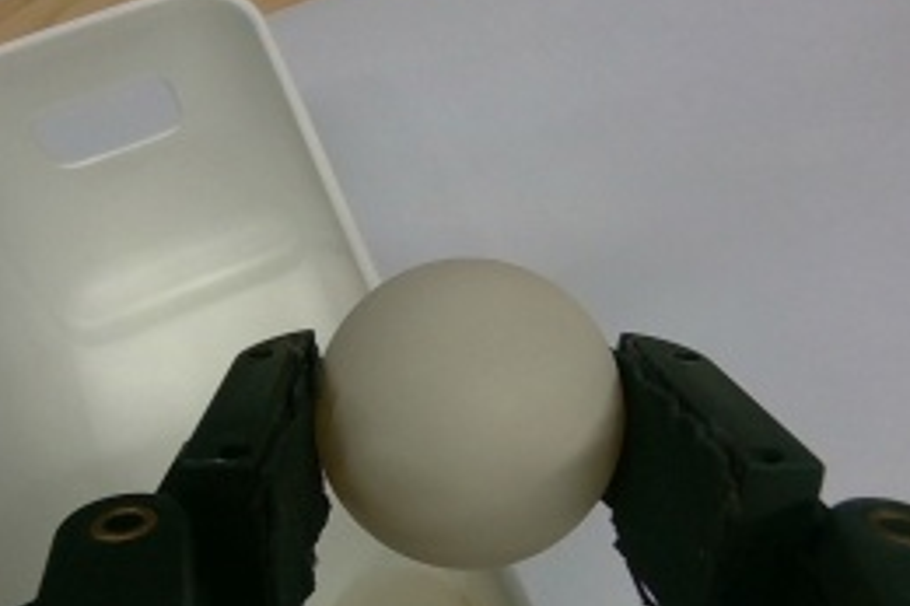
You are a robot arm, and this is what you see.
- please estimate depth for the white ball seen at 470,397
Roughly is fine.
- Depth: 9 cm.
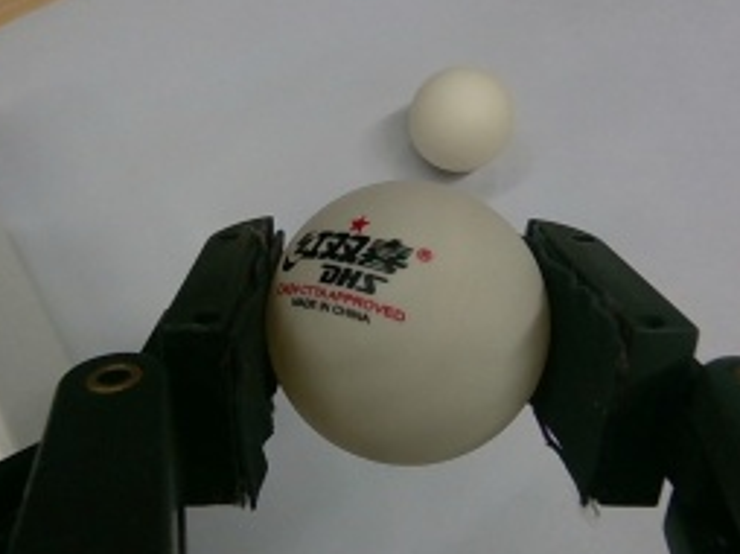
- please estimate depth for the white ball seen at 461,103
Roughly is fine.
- Depth: 23 cm.
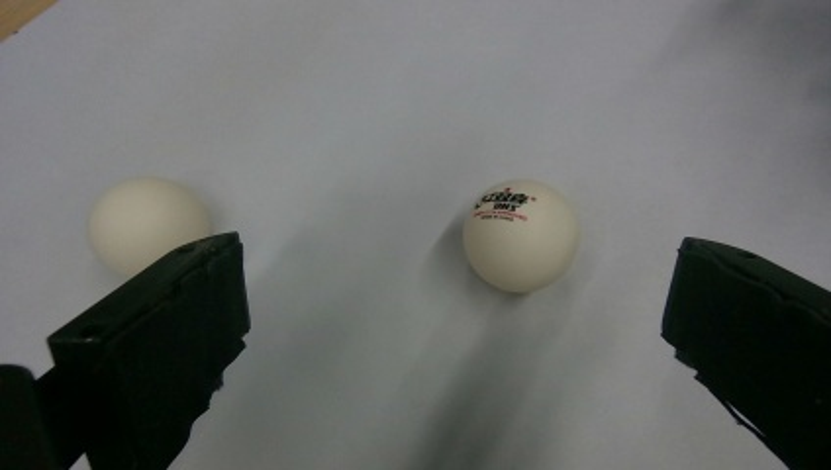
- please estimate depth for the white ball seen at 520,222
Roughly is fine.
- Depth: 13 cm.
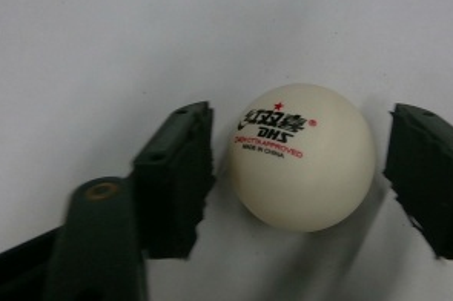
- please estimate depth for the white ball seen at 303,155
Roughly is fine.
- Depth: 8 cm.
